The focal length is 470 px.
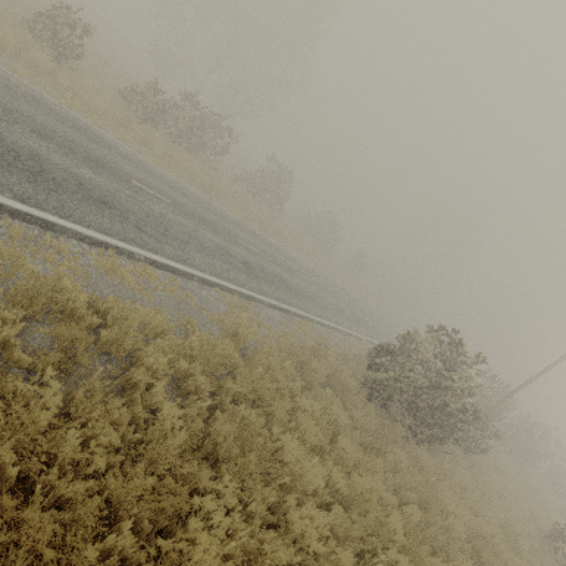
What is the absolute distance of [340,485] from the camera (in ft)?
26.3

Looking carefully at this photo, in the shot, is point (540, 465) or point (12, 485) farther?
point (540, 465)

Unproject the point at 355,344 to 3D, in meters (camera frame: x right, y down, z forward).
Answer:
(3.25, 2.98, 21.98)

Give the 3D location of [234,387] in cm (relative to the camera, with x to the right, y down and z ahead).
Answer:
(-84, 180, 777)

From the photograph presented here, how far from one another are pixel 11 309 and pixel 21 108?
769cm

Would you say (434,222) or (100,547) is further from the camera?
(434,222)

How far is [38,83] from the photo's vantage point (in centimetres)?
1499

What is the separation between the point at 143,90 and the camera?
23048mm

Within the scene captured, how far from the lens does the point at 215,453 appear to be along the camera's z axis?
20.2 feet

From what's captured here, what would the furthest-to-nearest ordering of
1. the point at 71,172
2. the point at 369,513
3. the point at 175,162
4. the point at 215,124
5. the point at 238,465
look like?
the point at 215,124
the point at 175,162
the point at 71,172
the point at 369,513
the point at 238,465

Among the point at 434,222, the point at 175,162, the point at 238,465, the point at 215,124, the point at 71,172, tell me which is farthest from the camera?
the point at 434,222

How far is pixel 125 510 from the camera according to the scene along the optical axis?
168 inches

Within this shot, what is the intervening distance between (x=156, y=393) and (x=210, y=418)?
50.4 inches

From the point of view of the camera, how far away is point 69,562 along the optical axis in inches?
130

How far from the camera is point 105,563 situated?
11.7 ft

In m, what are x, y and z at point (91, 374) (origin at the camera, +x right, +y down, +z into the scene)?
(-2.45, 1.17, 5.69)

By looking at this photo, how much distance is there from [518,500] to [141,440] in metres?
22.3

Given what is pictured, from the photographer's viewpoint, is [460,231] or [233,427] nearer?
[233,427]

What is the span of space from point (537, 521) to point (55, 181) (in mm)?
23412

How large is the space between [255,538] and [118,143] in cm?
1439
